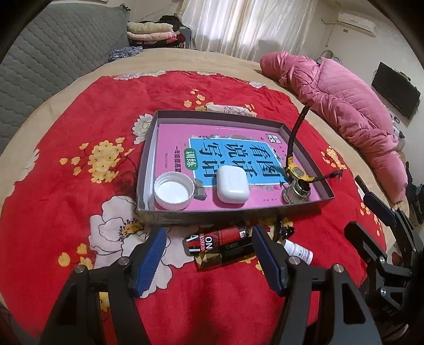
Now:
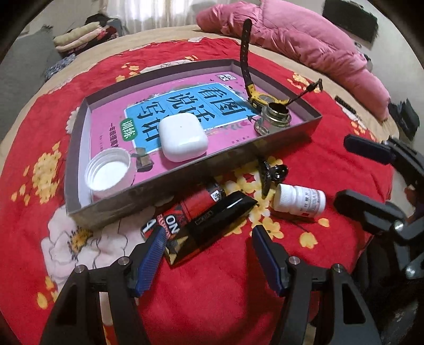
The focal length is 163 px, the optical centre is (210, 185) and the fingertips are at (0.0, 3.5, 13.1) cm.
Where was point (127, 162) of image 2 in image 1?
[189, 189]
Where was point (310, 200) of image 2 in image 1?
[301, 256]
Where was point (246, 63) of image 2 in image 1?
[294, 137]
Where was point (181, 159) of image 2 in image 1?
[228, 202]
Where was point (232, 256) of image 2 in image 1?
[240, 276]
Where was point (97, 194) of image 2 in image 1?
[162, 203]
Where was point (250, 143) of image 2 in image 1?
[276, 207]
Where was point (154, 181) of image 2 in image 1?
[208, 213]
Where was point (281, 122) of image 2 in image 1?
[301, 196]
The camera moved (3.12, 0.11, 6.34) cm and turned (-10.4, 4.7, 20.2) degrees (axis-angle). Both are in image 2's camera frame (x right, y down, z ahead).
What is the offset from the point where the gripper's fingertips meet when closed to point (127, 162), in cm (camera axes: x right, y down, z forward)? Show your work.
In image 1: (189, 189)
Lens distortion: too large to triangulate
Depth ≈ 13.9 cm
Right of the camera ≈ -7.9 cm
Down from the camera ≈ -2.2 cm
Offset = (right, down, depth) - fingertips = (-7.9, -2.2, 13.9) - (0.0, 3.5, 13.1) = (-7.9, -5.7, 0.8) cm
Is that point where the fingertips would close? no
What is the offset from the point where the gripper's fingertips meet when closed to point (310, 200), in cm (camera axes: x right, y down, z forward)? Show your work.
In image 1: (301, 256)
Lens distortion: too large to triangulate
Depth ≈ 12.3 cm
Right of the camera ≈ 8.8 cm
Down from the camera ≈ 1.3 cm
Offset = (right, down, depth) - fingertips = (8.8, 1.3, 12.3) - (0.0, 3.5, 13.1) = (8.8, -2.2, -0.8) cm
Is that point where the fingertips would close? no
